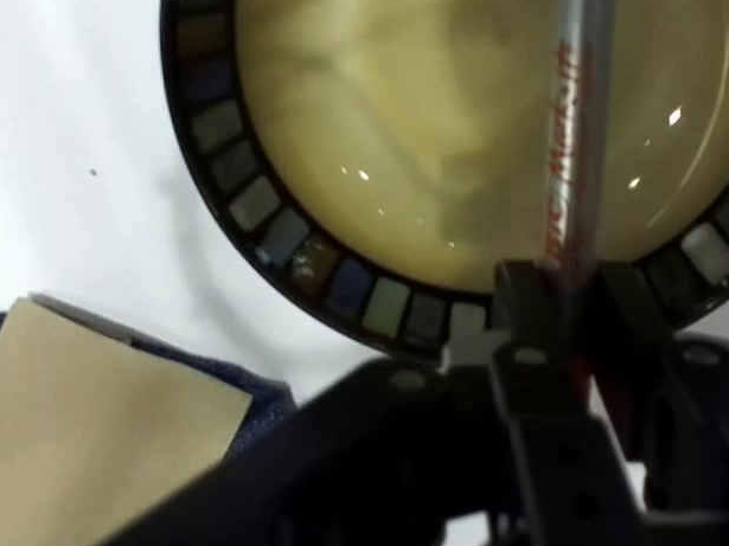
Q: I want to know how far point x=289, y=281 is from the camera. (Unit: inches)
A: Approximately 11.1 inches.
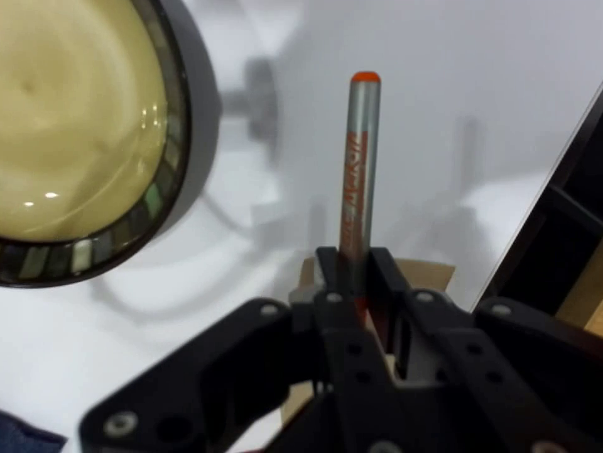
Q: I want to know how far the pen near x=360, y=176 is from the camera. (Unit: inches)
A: Approximately 6.3 inches.
